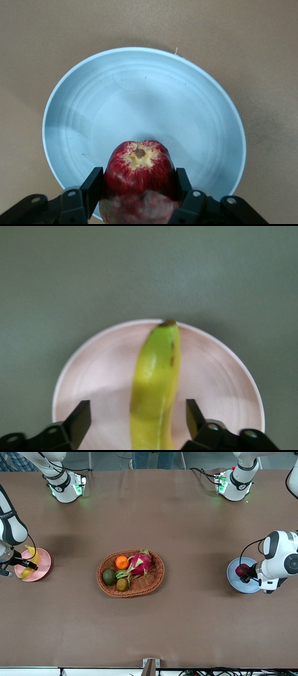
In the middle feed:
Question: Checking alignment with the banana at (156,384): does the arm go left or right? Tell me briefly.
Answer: Measured against the claw, the banana at (156,384) lies right.

